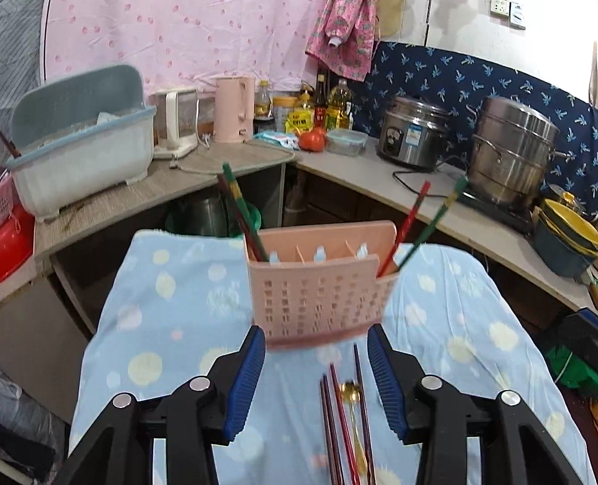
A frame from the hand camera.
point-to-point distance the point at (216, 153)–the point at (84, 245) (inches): 21.5
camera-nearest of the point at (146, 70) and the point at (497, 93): point at (146, 70)
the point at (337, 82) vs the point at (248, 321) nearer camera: point at (248, 321)
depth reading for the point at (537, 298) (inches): 22.2
